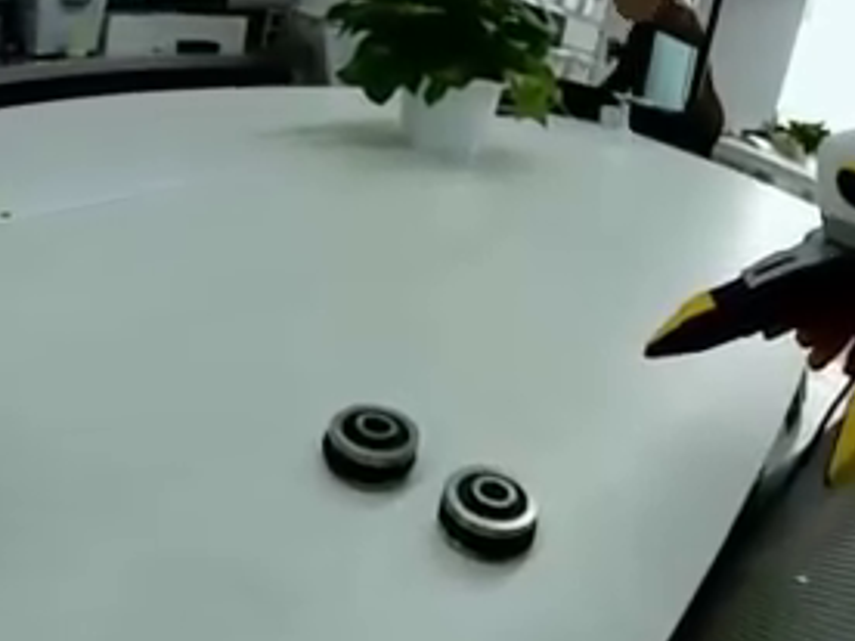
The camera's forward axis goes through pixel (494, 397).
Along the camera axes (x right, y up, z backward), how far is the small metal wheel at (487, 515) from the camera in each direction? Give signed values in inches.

0.3, -2.1, -10.6

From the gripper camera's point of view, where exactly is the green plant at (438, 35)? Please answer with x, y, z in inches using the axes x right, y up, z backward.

-1.8, 19.3, -32.1

